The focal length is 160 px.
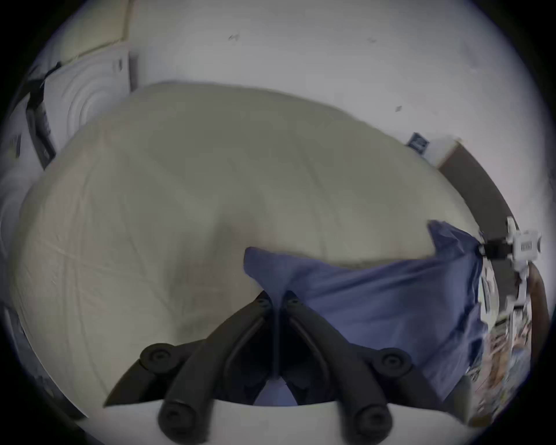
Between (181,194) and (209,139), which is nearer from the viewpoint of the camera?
(181,194)

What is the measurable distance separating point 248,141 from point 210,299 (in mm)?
284

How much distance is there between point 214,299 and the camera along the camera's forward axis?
14.6cm

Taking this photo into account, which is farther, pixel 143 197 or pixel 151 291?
pixel 143 197

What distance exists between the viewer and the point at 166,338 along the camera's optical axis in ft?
0.362

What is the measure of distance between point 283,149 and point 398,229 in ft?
0.963

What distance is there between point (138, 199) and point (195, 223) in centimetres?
10.2

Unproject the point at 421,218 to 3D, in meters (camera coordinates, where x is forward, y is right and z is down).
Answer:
(0.347, 0.404, -0.012)

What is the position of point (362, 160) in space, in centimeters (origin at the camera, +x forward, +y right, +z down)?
(40.6, 24.0, -17.8)

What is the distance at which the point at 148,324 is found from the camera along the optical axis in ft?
0.365

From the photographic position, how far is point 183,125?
0.947ft

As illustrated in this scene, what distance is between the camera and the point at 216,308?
142 millimetres

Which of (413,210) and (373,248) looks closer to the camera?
(373,248)

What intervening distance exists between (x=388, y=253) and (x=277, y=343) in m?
0.249

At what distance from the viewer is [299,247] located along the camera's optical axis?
20.3cm

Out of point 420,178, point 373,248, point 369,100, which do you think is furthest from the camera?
point 369,100

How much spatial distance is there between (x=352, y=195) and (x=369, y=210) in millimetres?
44

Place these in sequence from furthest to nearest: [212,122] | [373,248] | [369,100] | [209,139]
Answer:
[369,100]
[212,122]
[209,139]
[373,248]

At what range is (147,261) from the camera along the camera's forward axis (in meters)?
0.142

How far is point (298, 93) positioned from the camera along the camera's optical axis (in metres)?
0.682

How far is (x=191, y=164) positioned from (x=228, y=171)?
63 millimetres

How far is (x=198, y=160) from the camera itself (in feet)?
0.776

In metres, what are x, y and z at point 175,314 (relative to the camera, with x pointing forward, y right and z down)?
(0.127, -0.102, 0.091)
